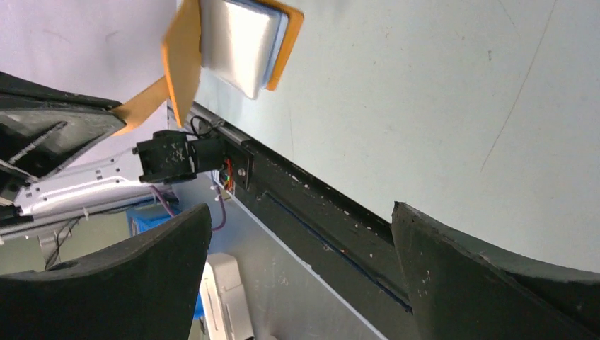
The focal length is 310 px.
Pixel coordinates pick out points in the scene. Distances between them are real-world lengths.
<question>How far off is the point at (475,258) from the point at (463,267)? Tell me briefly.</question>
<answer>Close to 0.005 m.</answer>
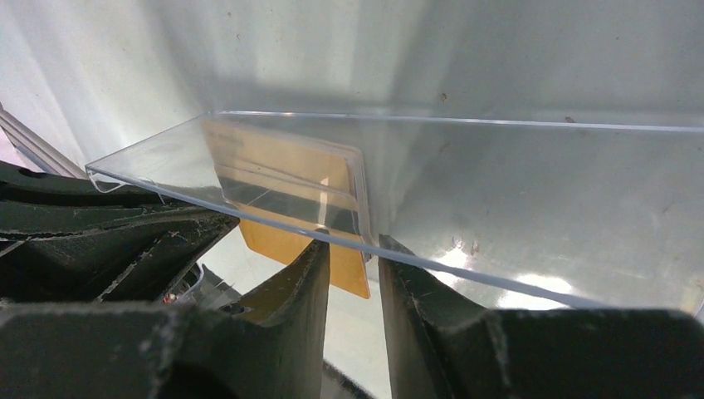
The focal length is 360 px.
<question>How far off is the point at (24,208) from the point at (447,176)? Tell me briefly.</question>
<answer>Close to 0.150 m.</answer>
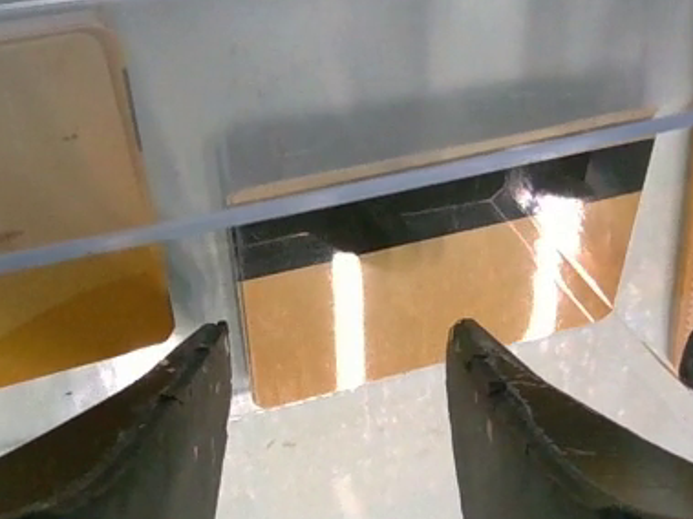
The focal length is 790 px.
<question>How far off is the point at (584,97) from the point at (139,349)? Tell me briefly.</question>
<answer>Close to 0.097 m.</answer>
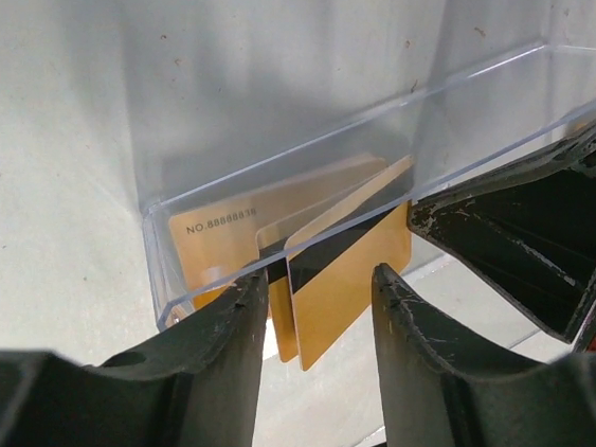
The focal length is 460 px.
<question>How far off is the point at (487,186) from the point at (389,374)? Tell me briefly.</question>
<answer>Close to 0.081 m.</answer>
